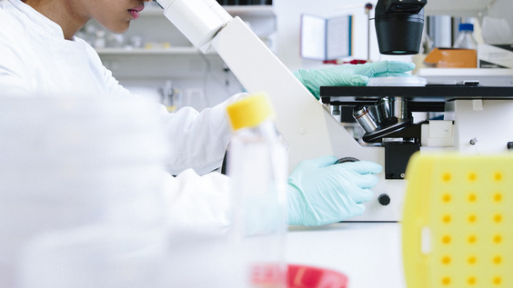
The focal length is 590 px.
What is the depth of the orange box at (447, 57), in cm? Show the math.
Endpoints: (424, 57), (477, 58)
Physical size ≈ 17.4 cm
Apparent size = √((477 − 424)² + (58 − 57)²) = 53 px
Distance from the camera = focal length × physical size / apparent size = 590 × 17.4 / 53 = 193.7 cm
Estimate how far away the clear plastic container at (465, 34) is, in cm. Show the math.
Endpoints: (465, 22), (465, 49)
Physical size ≈ 10.4 cm
Apparent size = 49 − 22 = 27 px
Distance from the camera = focal length × physical size / apparent size = 590 × 10.4 / 27 = 227.3 cm
